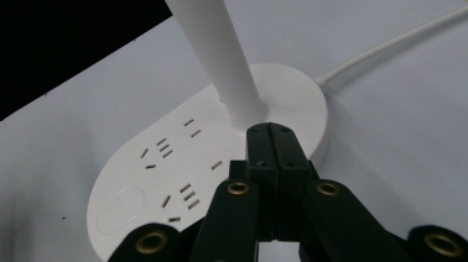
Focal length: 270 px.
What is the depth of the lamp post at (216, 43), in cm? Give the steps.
True size ≈ 2.0 cm
Opposite edges: (197, 54), (235, 33)
Size in the image = √((235 - 197)² + (54 - 33)²) = 43 px
Depth = focal length × true size / size in the image = 270 × 2.0 / 43 = 12.6 cm
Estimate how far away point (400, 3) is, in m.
0.24
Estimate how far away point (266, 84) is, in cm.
19.8
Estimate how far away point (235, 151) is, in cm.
17.3
